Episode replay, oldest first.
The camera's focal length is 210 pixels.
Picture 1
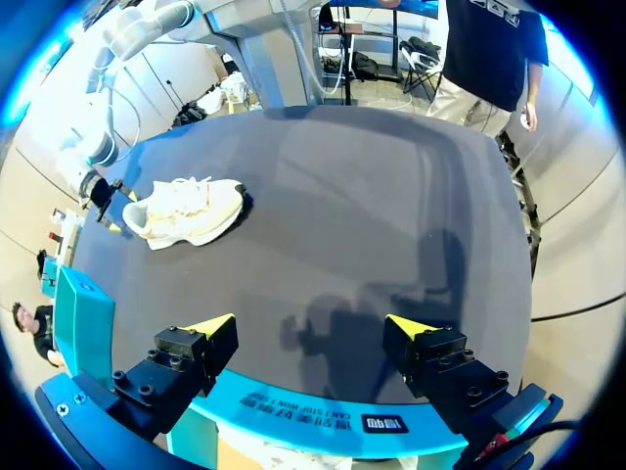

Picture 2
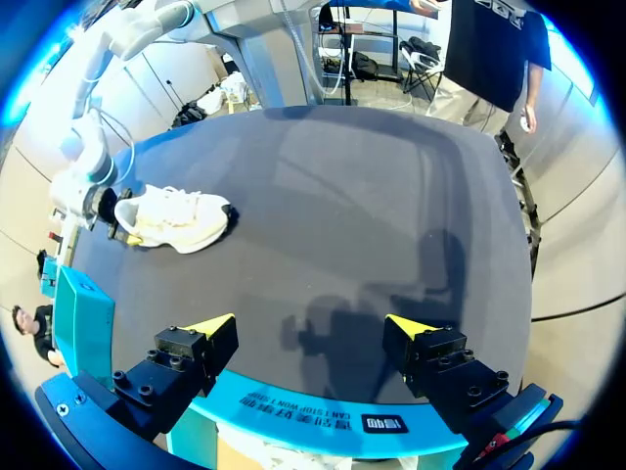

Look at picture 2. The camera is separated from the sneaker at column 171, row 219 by 12 in.
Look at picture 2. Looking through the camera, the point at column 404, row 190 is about 14 in away.
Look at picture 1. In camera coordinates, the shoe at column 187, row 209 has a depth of 12 in.
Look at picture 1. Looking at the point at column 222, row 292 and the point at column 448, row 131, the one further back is the point at column 448, row 131.
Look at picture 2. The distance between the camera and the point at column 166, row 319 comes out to 13 in.
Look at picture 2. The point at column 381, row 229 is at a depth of 13 in.
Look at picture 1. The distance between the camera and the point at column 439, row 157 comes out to 15 in.
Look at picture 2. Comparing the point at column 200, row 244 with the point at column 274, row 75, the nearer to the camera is the point at column 200, row 244.
